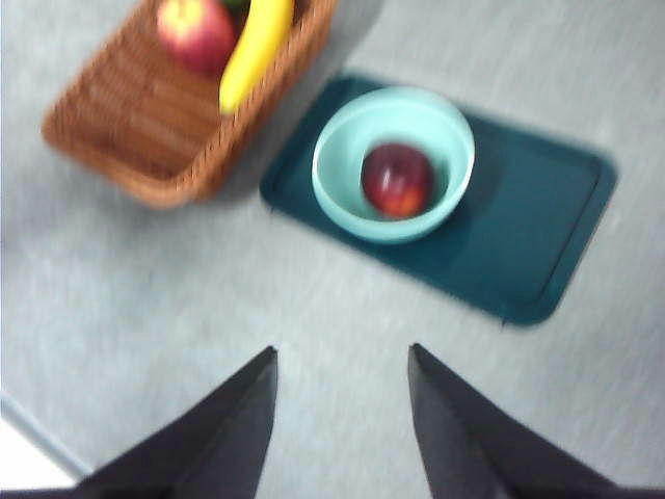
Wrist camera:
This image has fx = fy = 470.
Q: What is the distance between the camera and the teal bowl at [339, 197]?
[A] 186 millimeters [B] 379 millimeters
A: [B] 379 millimeters
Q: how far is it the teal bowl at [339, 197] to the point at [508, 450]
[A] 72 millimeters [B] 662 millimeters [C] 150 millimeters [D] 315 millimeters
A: [D] 315 millimeters
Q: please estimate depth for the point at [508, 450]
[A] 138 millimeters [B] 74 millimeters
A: [B] 74 millimeters
